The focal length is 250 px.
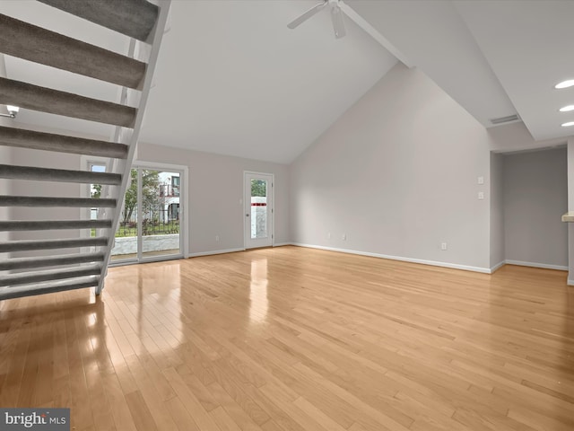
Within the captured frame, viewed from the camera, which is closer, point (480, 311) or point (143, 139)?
point (480, 311)

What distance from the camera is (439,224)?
4.86 m

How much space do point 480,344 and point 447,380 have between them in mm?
692

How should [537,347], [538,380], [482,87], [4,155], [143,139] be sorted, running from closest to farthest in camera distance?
[538,380], [537,347], [482,87], [4,155], [143,139]

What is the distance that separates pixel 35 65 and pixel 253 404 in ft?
16.1

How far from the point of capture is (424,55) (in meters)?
2.00

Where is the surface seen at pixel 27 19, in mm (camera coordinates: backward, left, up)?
(-2848, 2943, 2221)

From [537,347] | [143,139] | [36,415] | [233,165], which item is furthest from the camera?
[233,165]

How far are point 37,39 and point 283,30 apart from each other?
371cm

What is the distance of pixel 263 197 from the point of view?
743 centimetres

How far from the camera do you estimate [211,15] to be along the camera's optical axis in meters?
3.46

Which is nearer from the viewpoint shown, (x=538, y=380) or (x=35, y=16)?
(x=538, y=380)

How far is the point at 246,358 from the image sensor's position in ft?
6.17

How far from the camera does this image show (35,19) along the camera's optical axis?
2.85 metres

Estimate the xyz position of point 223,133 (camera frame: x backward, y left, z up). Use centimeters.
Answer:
(-573, 144, 187)

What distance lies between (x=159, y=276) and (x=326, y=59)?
504 centimetres

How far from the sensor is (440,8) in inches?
61.0

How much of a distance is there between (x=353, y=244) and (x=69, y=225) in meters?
5.41

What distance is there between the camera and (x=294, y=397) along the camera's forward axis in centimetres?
149

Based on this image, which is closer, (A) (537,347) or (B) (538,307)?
(A) (537,347)

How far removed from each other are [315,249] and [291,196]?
1.88 metres

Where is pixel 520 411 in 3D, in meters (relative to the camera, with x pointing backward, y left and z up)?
(-1.37, -1.28, -1.07)

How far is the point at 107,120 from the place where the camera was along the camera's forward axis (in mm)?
1782
